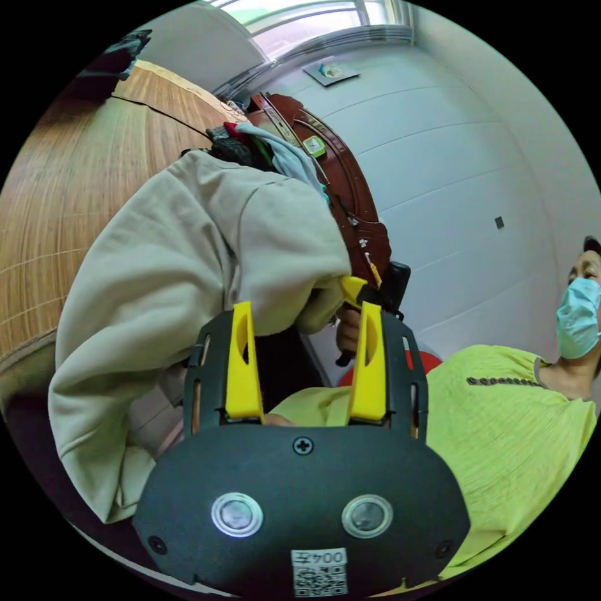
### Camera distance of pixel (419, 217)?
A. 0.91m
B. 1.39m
B

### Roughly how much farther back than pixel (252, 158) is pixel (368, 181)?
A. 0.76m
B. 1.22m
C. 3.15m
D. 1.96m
A

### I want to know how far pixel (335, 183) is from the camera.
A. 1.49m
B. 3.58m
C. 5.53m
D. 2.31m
A

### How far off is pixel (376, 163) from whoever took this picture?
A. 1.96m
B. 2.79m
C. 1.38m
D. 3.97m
C

